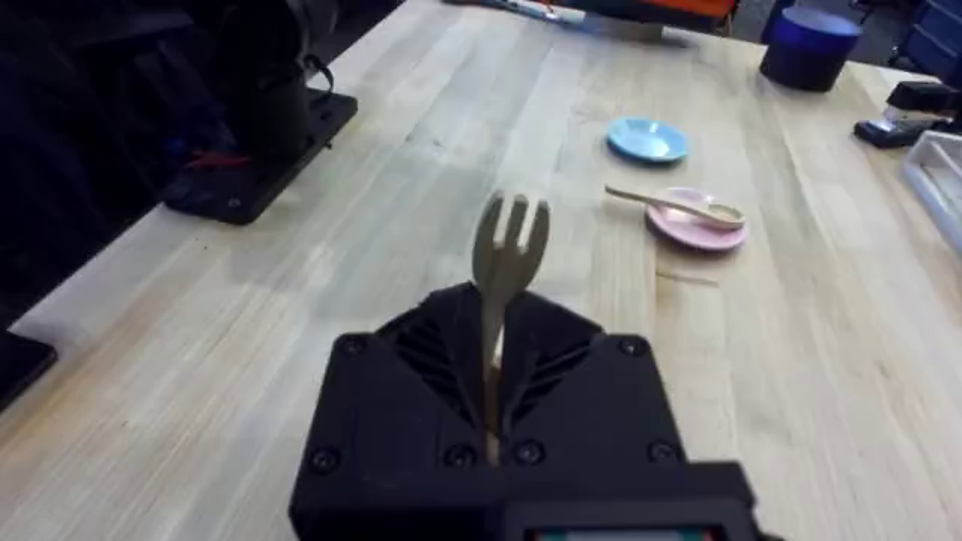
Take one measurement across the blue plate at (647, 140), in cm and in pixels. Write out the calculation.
Actual size ≈ 7.4 cm
Opposite edges: (609, 130), (685, 149)
Apparent size = √((685 - 609)² + (149 - 130)²) = 78 px
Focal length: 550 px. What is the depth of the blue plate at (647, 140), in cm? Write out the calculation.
Depth = focal length · actual size / apparent size = 550 · 7.4 / 78 = 52.2 cm
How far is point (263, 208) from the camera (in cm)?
40.2
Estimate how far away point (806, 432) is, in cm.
30.9
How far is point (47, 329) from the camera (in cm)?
30.7
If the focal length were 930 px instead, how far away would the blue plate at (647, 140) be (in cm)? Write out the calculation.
Depth = focal length · actual size / apparent size = 930 · 7.4 / 78 = 88.2 cm
